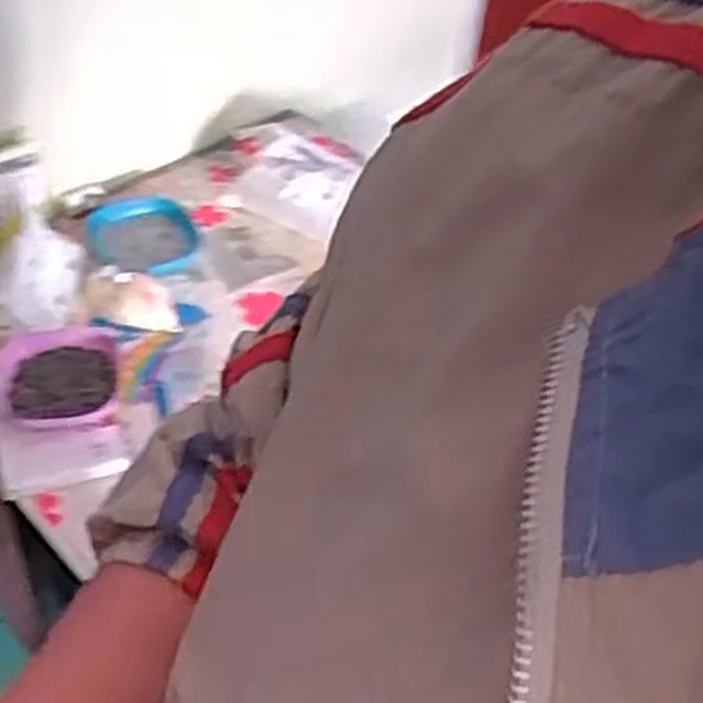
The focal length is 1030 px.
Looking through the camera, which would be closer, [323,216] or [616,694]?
[616,694]

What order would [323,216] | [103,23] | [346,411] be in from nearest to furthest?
[346,411]
[103,23]
[323,216]

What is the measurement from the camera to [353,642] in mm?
256

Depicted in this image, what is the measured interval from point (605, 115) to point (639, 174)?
1.5 cm

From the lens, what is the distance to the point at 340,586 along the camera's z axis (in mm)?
262

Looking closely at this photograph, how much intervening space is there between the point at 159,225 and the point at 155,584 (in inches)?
40.45

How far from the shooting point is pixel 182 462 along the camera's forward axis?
0.410 metres

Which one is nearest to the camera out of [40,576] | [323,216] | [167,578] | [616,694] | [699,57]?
[616,694]

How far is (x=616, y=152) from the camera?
231mm

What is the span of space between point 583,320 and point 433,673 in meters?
0.087

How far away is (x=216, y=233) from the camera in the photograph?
136.3cm

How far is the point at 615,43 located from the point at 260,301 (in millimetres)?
1057

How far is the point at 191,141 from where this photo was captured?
1.526 m

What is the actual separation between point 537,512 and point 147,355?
104.2 centimetres

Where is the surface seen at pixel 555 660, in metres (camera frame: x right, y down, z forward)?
(0.038, 0.058, 0.195)

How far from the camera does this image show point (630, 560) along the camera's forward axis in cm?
19.8

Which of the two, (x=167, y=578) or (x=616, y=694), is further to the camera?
(x=167, y=578)

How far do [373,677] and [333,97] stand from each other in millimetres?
1596

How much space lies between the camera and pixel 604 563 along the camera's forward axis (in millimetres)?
200

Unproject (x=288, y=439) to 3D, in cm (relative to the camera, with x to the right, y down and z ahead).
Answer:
(-1.8, 2.5, 29.4)

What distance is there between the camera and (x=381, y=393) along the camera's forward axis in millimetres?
264

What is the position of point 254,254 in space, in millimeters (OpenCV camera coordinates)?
(-128, -128, 1360)
